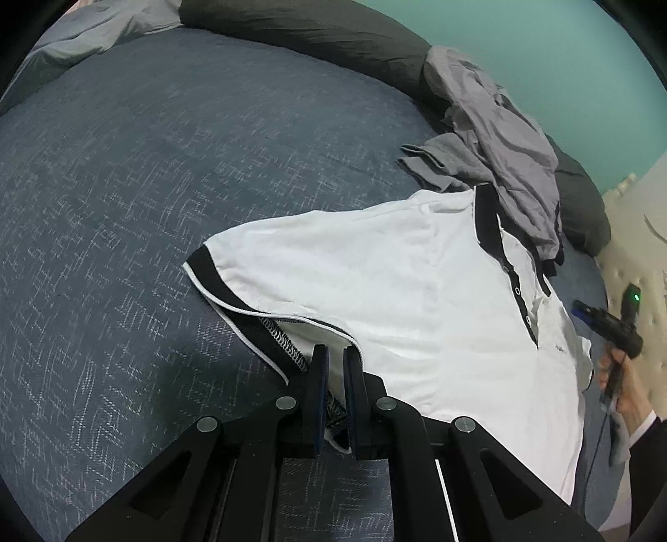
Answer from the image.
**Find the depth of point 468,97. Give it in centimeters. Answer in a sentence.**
Point 468,97 appears at a camera distance of 35.6 centimeters.

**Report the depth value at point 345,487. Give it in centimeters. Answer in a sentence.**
Point 345,487 is at a depth of 11.0 centimeters.

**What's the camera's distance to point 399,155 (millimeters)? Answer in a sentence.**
The distance between the lens and point 399,155 is 306 millimeters.

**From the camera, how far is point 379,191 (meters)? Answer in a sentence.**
From the viewpoint of this photo, point 379,191 is 0.244 meters away.

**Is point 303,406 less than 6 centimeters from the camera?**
No.

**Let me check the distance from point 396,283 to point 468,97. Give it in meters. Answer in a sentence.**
The straight-line distance between point 396,283 and point 468,97 is 0.464 meters.

